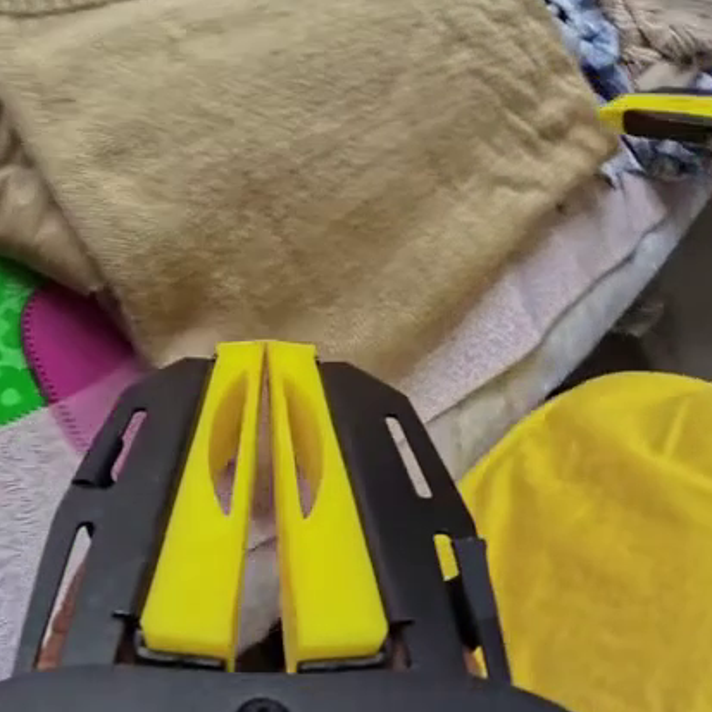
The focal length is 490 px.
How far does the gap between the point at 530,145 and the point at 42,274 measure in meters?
0.365

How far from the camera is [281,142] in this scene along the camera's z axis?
8.59 inches

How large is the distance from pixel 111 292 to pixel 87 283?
0.011 metres

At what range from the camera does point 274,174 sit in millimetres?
215

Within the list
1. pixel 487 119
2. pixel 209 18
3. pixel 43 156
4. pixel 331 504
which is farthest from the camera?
pixel 487 119

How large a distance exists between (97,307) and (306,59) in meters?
0.170

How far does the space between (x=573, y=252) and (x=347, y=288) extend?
0.272 metres

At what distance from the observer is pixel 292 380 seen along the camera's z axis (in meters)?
0.111

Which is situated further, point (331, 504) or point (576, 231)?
point (576, 231)

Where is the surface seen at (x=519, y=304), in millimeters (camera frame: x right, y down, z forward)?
(123, -38, 356)

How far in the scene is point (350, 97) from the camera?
24.9 cm

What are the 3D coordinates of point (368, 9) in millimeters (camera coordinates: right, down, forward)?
(18, -217, 264)

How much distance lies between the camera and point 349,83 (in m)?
0.248

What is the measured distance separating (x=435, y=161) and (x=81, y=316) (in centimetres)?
22.6

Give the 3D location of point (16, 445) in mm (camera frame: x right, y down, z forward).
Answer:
(-148, 41, 176)

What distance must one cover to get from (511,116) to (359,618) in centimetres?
38.2

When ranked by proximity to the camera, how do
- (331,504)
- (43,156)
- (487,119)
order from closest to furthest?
(331,504) < (43,156) < (487,119)

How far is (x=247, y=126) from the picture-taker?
0.678ft

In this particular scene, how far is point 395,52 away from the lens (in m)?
0.272

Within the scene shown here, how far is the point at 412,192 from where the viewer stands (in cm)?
28.0

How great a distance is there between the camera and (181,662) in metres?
0.058

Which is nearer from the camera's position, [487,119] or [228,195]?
[228,195]

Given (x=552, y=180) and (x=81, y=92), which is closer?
(x=81, y=92)
